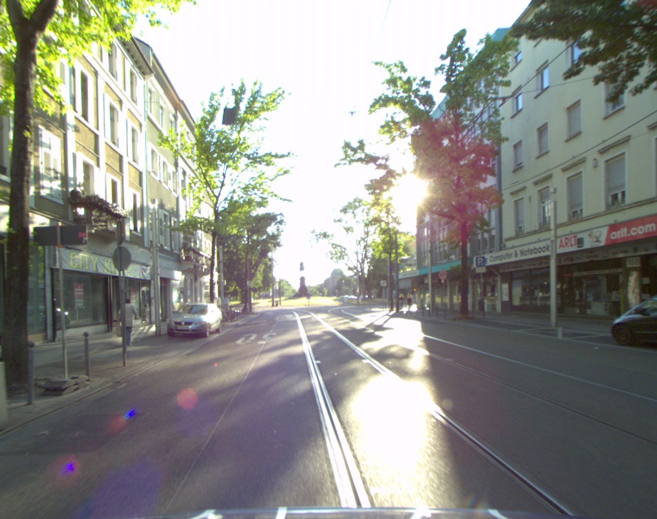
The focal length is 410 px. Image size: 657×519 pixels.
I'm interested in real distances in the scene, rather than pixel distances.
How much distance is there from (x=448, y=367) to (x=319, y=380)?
3.29m

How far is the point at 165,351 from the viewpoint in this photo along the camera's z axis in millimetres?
13198

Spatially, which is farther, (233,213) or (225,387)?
(233,213)

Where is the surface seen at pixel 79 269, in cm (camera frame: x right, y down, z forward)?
(-984, 37, 1512)

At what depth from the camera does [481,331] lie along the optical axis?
19.1 meters

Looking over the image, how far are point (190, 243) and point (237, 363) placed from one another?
2336cm

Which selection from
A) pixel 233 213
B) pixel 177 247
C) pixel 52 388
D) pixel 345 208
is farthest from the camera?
pixel 345 208

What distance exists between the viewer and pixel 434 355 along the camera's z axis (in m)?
11.7

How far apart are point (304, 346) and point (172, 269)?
18.3 metres

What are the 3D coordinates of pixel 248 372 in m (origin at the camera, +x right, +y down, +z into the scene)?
(-1.88, 2.60, 9.04)

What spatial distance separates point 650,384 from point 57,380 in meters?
11.5

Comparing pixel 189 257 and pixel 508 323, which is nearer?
pixel 508 323

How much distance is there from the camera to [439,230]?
43275mm

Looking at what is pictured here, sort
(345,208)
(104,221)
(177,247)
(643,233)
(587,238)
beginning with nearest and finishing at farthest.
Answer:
1. (643,233)
2. (104,221)
3. (587,238)
4. (177,247)
5. (345,208)

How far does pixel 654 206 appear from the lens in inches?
711

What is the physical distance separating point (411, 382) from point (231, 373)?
392 cm

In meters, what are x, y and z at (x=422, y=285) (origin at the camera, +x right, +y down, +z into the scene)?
(10.03, 3.07, 46.49)

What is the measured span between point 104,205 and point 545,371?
53.3 ft

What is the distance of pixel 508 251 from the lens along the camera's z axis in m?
29.0

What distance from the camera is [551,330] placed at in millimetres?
18504

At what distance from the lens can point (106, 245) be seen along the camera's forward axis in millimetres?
17987

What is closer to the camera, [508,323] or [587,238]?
[587,238]

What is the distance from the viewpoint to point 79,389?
22.1 ft
